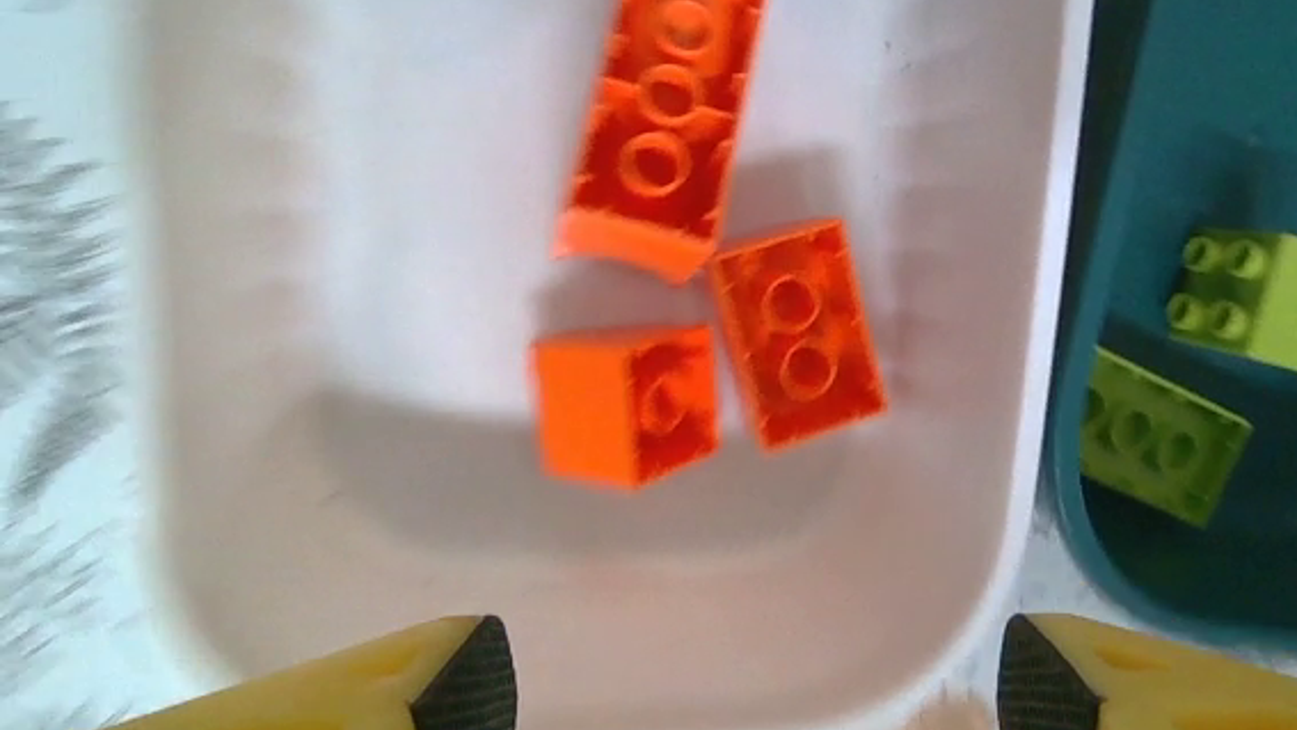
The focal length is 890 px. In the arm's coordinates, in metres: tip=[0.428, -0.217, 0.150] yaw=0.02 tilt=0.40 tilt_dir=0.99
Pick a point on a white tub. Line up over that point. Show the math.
White tub: at (298, 239)
Where the gripper would land: (641, 435)
Error right in the picture ≈ -0.073 m
Error up in the picture ≈ 0.043 m
Picture right, in the arm's axes = (cos(yaw), sin(yaw)) = (cos(0.02), sin(0.02)) = (1.000, 0.020)
Picture up, in the arm's axes = (-sin(yaw), cos(yaw)) = (-0.020, 1.000)
Move = error right · picture right + error up · picture up = -0.073 · (1.000, 0.020) + 0.043 · (-0.020, 1.000) = (-0.074, 0.042) m
New position = tip + move = (0.428, -0.217) + (-0.074, 0.042) = (0.354, -0.175) m
Distance to move = √((-0.074)² + 0.042²) = 0.085 m
Lined up to begin with (within 0.02 m)? 0.085 ≥ 0.02, so no
